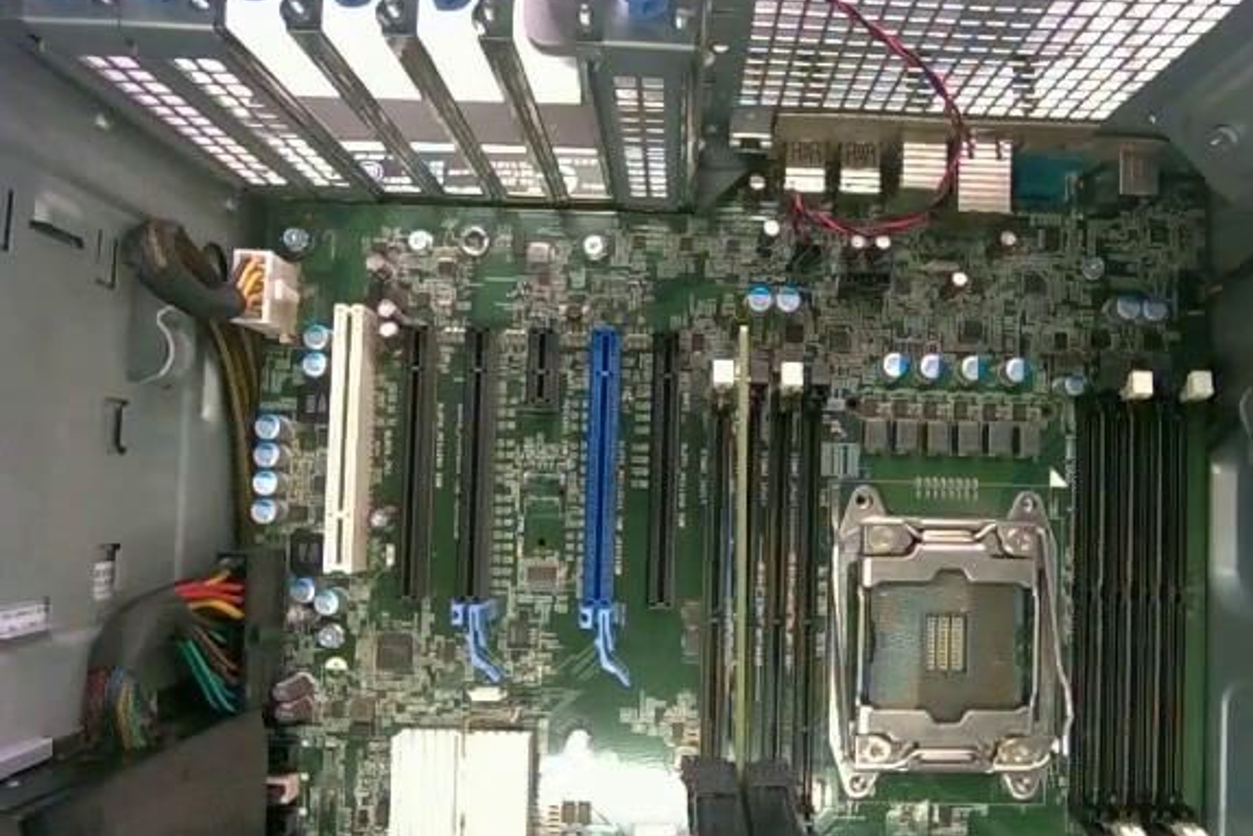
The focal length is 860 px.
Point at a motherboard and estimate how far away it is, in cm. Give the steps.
Position in the image: (638, 494)
Edges: (291, 560), (1201, 560)
Size in pixels = 1201 - 291 = 910 px
True size ≈ 30.7 cm
Depth = focal length * true size / size in pixels = 860 * 30.7 / 910 = 29.0 cm
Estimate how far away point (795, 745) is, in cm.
28.5
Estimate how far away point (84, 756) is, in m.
0.204
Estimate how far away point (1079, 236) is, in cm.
29.7
